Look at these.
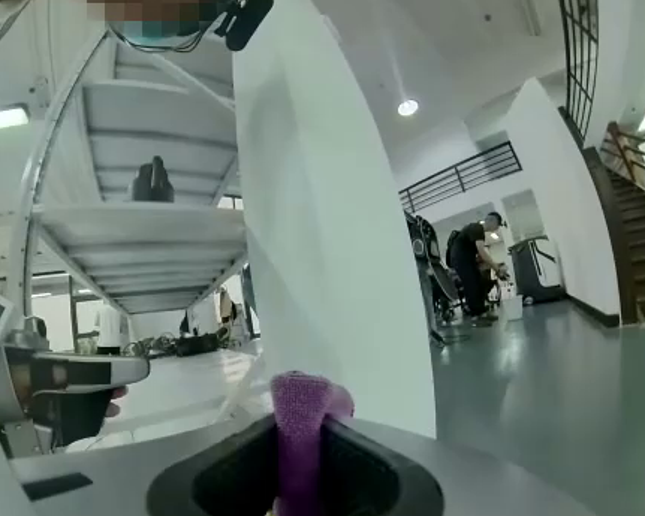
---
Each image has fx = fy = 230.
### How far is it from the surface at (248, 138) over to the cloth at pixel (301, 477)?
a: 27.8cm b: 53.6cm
b

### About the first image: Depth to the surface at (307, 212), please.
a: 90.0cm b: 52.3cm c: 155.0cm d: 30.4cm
d

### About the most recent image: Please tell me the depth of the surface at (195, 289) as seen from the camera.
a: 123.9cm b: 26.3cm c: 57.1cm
a

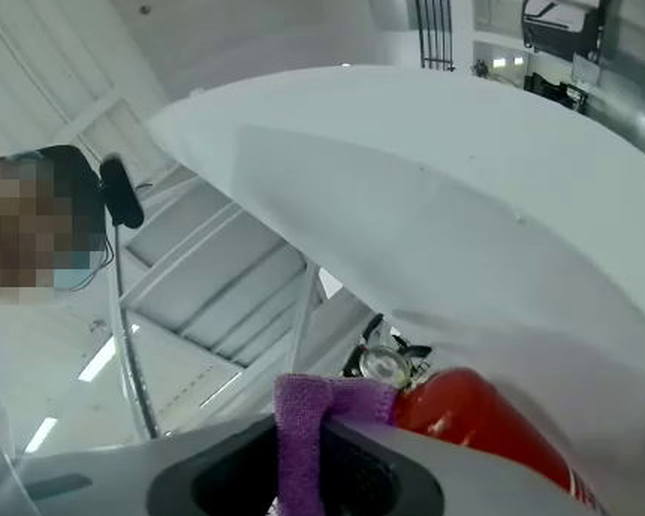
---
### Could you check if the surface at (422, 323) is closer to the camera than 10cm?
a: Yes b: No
b

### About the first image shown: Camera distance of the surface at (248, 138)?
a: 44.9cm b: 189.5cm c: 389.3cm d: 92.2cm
a

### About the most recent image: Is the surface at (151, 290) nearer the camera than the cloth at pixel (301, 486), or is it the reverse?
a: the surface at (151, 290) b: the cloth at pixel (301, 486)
b

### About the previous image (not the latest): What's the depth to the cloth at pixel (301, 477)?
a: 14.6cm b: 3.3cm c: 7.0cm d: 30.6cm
c

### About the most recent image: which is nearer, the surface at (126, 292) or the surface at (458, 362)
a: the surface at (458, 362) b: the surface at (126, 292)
a

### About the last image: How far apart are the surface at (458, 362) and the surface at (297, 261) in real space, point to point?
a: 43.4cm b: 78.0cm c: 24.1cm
b

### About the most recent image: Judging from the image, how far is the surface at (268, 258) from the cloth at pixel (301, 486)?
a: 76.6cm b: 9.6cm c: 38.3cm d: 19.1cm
a

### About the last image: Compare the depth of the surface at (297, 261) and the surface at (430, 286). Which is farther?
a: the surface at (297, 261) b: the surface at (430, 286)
a

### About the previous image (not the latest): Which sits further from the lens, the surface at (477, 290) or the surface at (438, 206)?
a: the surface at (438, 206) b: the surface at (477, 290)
a

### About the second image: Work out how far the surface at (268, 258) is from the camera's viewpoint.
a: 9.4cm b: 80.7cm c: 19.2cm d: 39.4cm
b

